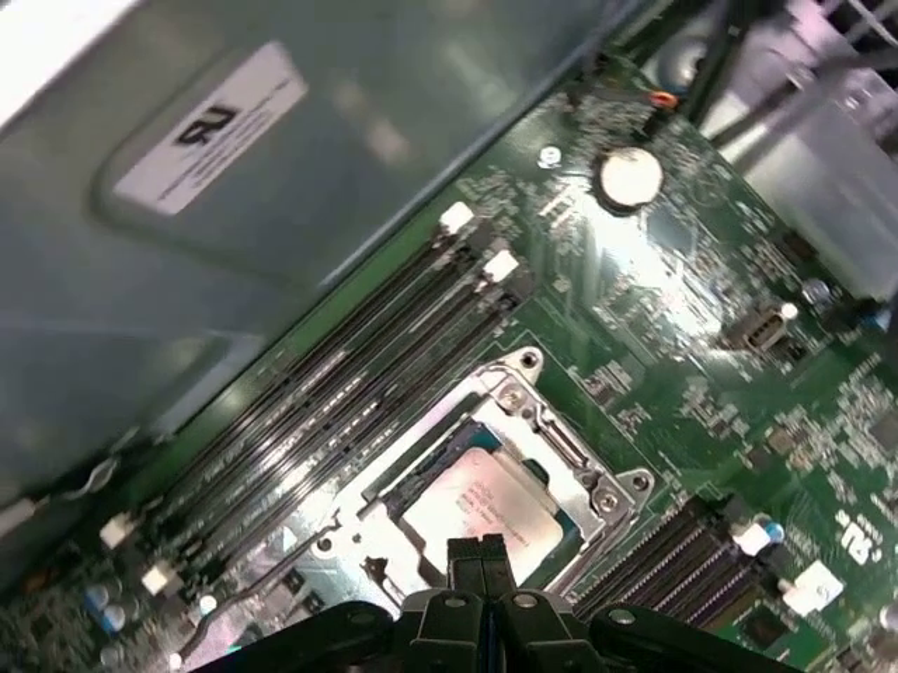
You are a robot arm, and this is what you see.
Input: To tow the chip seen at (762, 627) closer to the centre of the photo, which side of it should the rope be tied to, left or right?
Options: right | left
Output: left
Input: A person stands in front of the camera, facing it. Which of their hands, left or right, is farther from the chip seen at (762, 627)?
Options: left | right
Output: right
